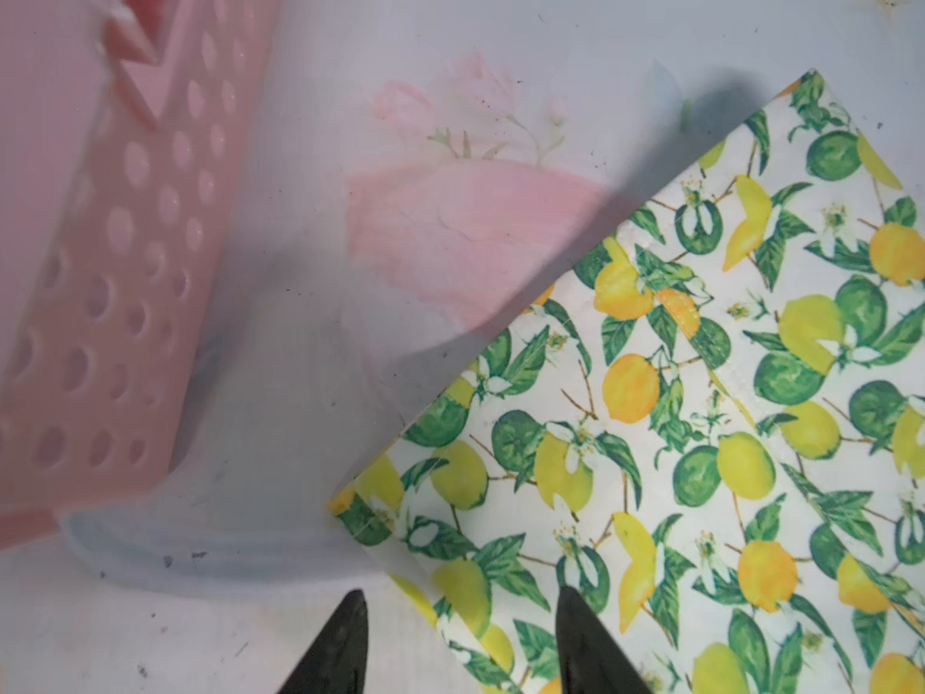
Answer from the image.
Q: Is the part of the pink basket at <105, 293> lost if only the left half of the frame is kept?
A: no
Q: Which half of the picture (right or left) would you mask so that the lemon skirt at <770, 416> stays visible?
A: left
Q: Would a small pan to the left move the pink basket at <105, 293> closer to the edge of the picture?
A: no
